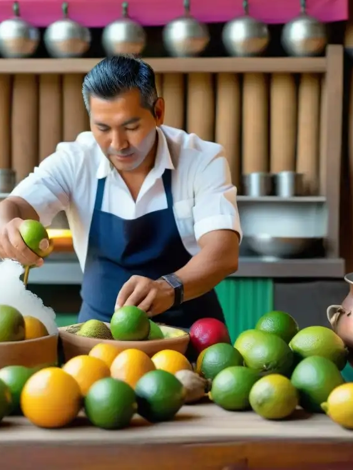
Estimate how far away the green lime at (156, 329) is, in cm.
163.9
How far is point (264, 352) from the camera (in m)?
1.467
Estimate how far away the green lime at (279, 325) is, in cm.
170.9
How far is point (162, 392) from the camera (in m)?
1.278
